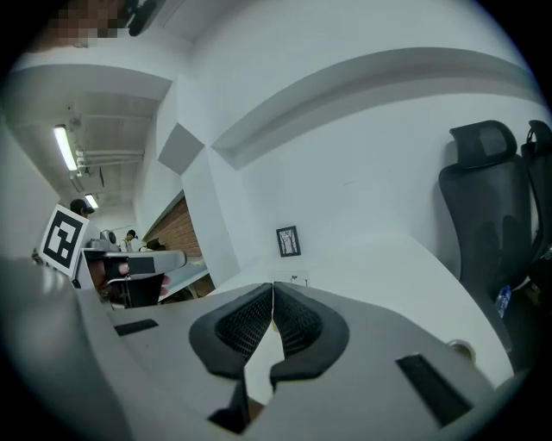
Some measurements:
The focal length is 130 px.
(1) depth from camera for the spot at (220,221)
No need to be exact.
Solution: about 65 cm
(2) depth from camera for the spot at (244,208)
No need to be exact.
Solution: about 77 cm
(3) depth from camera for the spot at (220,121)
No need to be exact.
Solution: about 56 cm
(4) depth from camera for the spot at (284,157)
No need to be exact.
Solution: about 60 cm
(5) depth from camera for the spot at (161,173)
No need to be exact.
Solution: about 118 cm
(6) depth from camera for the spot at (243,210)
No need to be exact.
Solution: about 76 cm
